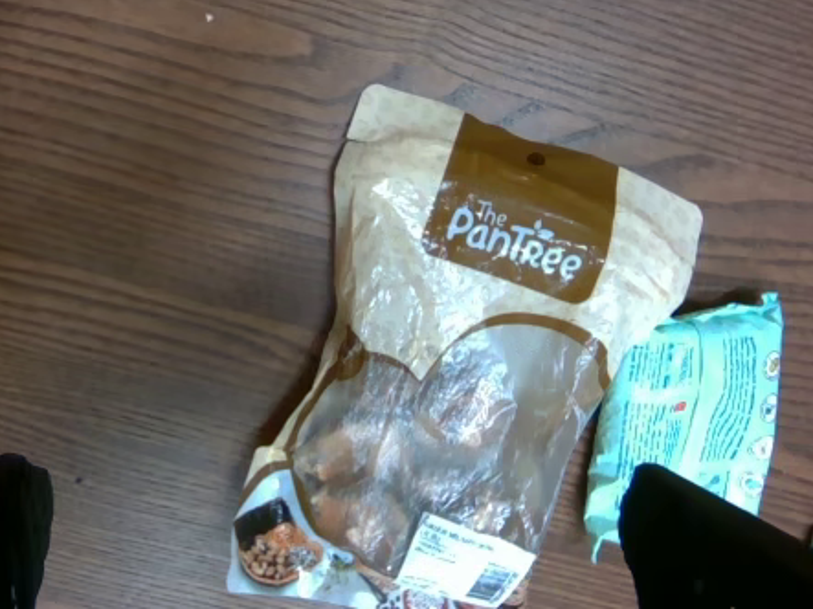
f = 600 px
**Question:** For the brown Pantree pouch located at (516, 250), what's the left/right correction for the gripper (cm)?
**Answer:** Right by 7.5 centimetres

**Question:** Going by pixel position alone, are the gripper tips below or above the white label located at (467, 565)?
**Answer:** Above

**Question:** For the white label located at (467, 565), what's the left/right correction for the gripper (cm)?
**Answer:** Right by 5.9 centimetres

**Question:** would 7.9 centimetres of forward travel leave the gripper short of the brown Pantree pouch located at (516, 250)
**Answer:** Yes

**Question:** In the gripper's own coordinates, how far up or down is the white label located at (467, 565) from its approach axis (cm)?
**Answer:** Down by 14.6 centimetres

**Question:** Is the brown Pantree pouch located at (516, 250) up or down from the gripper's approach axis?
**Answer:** Down

